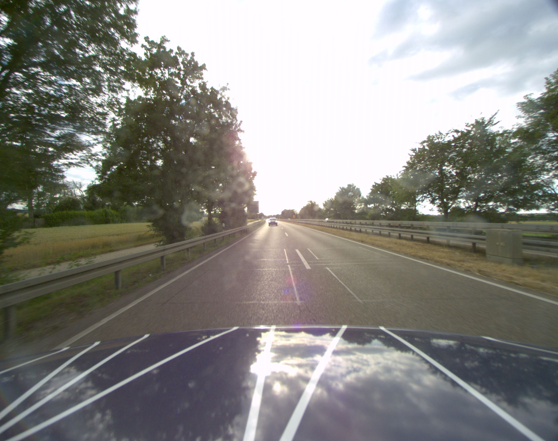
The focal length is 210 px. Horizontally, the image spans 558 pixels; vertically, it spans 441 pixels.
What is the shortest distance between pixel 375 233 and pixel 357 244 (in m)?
7.91

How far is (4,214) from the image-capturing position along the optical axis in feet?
18.5

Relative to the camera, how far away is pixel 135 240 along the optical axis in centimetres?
2012

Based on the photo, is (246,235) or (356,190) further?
(356,190)

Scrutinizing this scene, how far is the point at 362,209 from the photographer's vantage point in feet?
188

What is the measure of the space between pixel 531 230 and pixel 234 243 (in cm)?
1346

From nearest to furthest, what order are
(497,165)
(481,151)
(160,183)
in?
1. (160,183)
2. (497,165)
3. (481,151)

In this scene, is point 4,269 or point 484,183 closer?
point 4,269

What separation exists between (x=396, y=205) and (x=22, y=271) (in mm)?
44432

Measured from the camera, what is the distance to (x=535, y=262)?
23.9 ft

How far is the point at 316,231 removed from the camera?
80.3 feet

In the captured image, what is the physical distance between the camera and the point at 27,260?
1119cm

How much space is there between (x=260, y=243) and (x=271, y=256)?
4852mm

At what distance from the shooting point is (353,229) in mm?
25325

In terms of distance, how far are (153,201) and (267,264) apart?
6471 mm

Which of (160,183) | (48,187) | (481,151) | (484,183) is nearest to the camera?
(48,187)

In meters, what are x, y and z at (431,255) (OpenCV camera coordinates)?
(6.24, 1.44, 8.86)

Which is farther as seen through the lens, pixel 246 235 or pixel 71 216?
pixel 71 216

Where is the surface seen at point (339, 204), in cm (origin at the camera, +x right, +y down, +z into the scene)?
(1719, -448, 6126)

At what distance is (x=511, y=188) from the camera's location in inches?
819

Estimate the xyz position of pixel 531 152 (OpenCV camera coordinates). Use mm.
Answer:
(16433, -4403, 14198)

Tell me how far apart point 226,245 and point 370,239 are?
9606 millimetres

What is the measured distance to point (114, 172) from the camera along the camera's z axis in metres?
12.8
